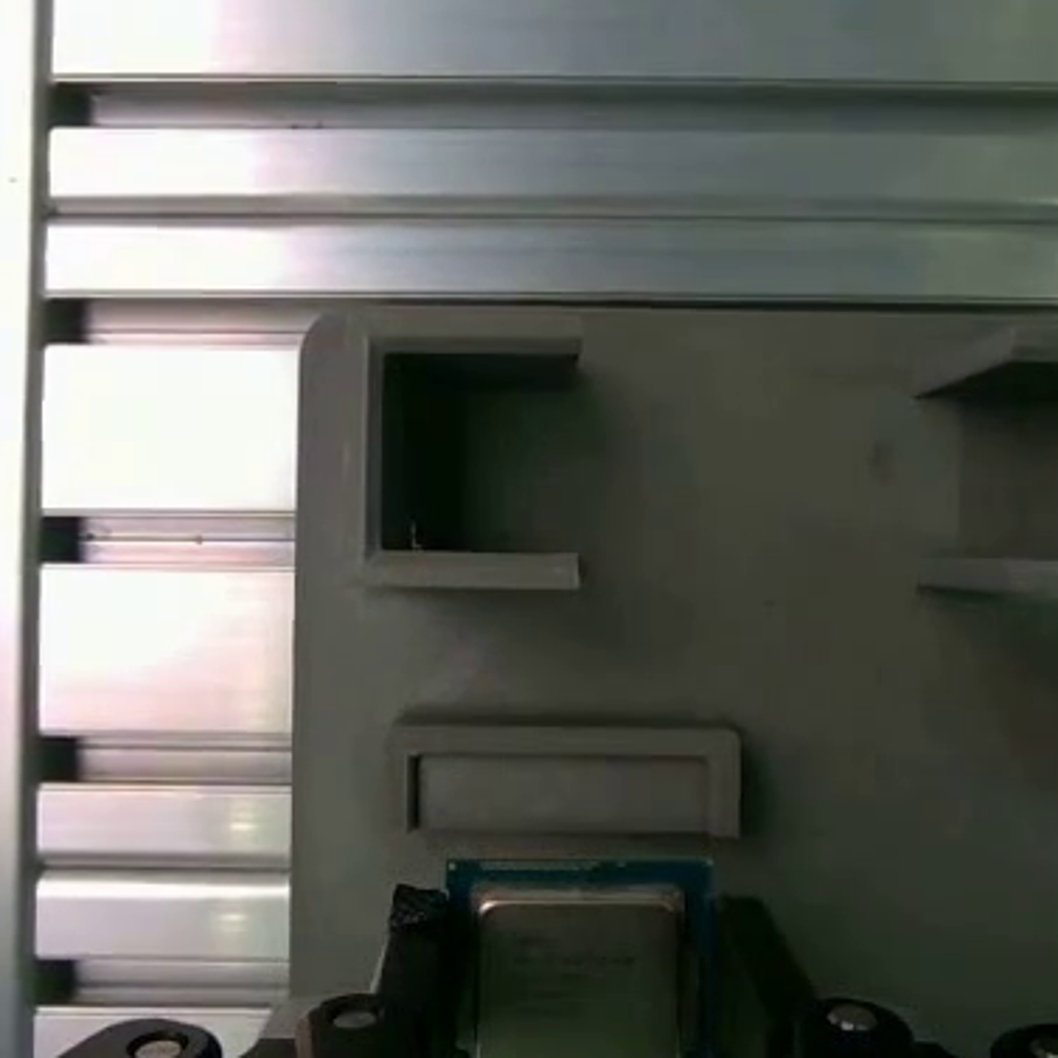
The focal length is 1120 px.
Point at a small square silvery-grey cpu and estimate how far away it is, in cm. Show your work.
Pixel: (582, 963)
Opposite edges: (475, 1003), (683, 1003)
Apparent size = 683 - 475 = 208 px
Actual size: about 2.8 cm
Depth = focal length * actual size / apparent size = 1120 * 2.8 / 208 = 15.1 cm
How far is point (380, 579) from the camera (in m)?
0.156
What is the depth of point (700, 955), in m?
0.147
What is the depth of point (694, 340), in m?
0.196
